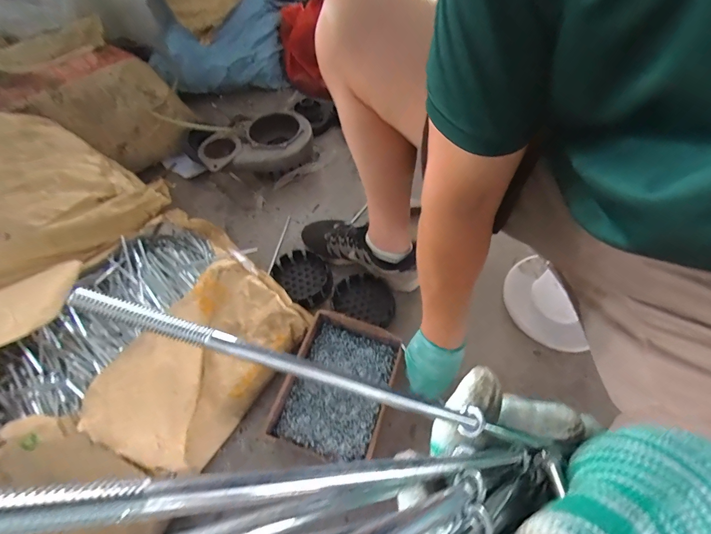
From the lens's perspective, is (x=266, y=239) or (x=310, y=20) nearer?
(x=266, y=239)

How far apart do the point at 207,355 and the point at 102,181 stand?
44.9 cm

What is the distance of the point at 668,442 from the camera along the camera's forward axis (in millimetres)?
112

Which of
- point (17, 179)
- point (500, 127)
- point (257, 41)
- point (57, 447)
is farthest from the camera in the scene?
point (257, 41)

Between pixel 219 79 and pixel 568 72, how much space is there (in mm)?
1060

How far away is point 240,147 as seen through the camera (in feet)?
2.664

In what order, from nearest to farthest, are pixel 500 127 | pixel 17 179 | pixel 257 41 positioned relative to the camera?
pixel 500 127, pixel 17 179, pixel 257 41

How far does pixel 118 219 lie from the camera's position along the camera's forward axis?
70.7cm

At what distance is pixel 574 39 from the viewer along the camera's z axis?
20.1 centimetres

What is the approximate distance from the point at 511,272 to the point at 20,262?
97.0cm

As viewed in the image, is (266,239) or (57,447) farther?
(266,239)

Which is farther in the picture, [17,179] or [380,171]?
[17,179]

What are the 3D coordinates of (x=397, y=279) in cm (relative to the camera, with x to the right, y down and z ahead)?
(9.0, 2.6, 71.4)

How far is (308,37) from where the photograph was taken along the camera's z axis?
1047mm

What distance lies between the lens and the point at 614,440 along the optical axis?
0.117m

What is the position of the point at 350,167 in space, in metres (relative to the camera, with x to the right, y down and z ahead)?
(-0.014, -0.269, 0.909)

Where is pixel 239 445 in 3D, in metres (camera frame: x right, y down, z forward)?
(-0.204, 0.312, 0.589)

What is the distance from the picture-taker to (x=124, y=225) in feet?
2.373

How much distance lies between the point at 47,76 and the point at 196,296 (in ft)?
1.852

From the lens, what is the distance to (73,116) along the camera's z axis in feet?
2.196

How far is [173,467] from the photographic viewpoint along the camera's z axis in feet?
1.714

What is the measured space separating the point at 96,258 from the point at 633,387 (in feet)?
2.916

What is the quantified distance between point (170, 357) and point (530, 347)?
0.664 metres
